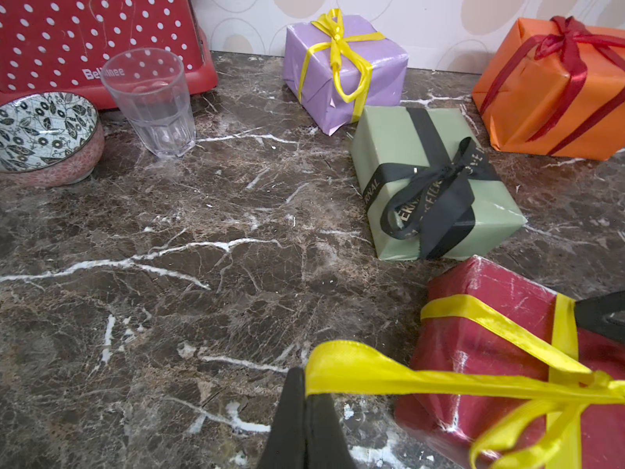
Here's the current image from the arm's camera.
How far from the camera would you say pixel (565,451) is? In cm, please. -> 15.7 centimeters
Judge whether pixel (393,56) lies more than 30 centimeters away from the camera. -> yes
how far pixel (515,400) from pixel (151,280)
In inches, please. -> 12.0 inches
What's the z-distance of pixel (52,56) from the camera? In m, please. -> 0.294 meters
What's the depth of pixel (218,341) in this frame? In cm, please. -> 23.9 centimeters
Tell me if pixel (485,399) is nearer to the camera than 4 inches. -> no
